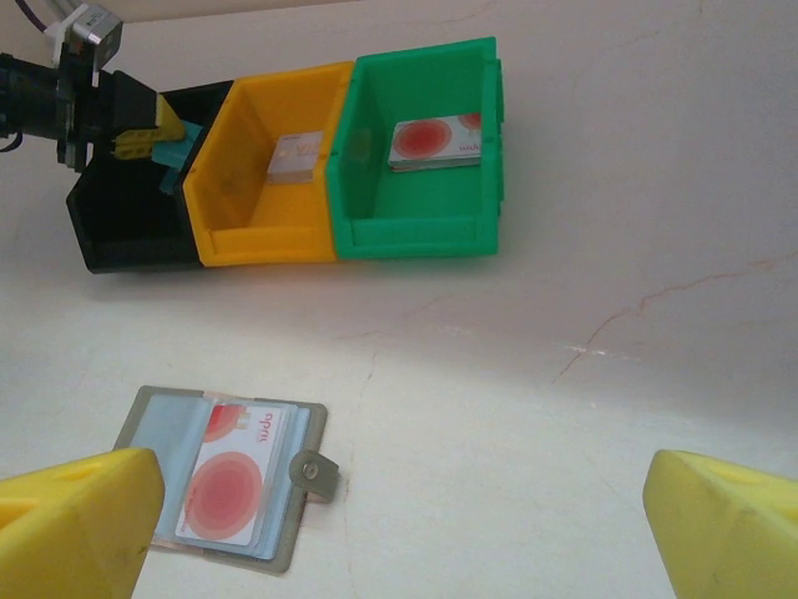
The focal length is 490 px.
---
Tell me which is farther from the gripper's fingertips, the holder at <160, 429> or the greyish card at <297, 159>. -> The greyish card.
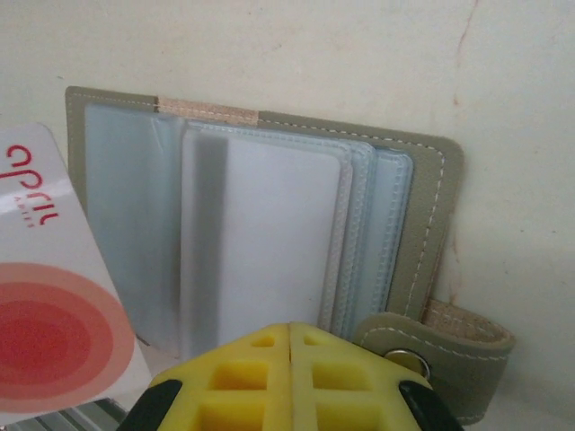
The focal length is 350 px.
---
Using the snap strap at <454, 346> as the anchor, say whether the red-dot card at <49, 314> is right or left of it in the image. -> Left.
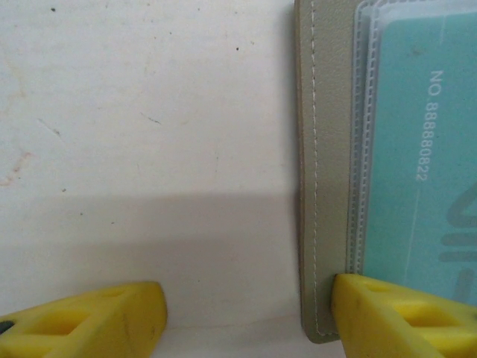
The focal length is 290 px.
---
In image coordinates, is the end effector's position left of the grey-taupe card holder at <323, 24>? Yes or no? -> Yes.
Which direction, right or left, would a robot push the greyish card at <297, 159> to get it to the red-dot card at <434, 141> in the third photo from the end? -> Right.
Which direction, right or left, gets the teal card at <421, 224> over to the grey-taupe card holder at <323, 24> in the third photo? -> Left.
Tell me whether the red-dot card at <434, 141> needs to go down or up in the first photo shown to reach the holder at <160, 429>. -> Down.
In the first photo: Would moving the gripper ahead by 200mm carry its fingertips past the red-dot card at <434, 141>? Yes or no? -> No.
